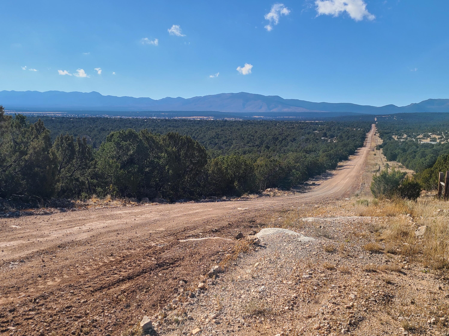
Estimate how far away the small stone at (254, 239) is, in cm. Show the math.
Edge pixels: (248, 235), (260, 243)
Physical size ~ 32.4 cm
Apparent size = sqrt((260 - 248)**2 + (243 - 235)**2) = 14 px
Focal length ~ 260 px
Depth = focal length * physical size / apparent size = 260 * 32.4 / 14 = 601.7 cm
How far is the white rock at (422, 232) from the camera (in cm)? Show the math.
Edge pixels: (427, 226), (418, 238)
Physical size ~ 32.8 cm
Apparent size = sqrt((427 - 418)**2 + (238 - 226)**2) = 15 px
Depth = focal length * physical size / apparent size = 260 * 32.8 / 15 = 568.5 cm
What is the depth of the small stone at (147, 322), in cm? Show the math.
Edge pixels: (146, 315), (146, 330)
Physical size ~ 18.6 cm
Apparent size = 330 - 315 = 15 px
Depth = focal length * physical size / apparent size = 260 * 18.6 / 15 = 322.4 cm
